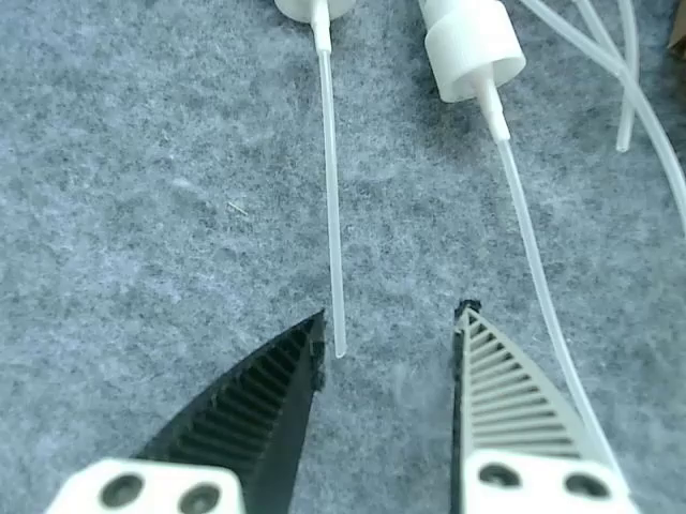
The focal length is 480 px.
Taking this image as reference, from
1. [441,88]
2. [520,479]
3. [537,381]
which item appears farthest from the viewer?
[441,88]

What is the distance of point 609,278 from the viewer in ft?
0.44

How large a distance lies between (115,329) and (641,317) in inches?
5.71

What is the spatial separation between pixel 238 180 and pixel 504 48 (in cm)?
7.8

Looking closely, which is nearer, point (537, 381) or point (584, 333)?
point (537, 381)

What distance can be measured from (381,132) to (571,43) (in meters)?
0.06

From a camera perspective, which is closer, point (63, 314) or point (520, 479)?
point (520, 479)

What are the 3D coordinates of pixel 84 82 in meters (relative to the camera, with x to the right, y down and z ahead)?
(-0.076, -0.051, 0.143)

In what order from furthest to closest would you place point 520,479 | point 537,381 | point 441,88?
1. point 441,88
2. point 537,381
3. point 520,479

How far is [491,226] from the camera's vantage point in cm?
13.6

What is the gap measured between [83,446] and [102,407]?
0.038ft

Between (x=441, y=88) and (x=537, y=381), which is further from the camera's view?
(x=441, y=88)

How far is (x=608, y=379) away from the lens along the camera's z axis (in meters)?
0.13

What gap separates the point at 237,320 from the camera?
0.14 meters

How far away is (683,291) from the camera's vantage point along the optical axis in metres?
0.13

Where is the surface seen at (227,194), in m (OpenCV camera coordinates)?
(-0.033, -0.018, 0.138)

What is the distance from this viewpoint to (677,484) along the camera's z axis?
0.420 feet

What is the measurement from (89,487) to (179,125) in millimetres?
100

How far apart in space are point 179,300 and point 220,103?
5.8 centimetres

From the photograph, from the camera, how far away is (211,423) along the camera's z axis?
89mm

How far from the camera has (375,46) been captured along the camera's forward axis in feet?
0.46

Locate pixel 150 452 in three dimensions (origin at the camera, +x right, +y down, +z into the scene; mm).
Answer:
(-32, 32, 81)

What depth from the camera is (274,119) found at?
0.14 meters
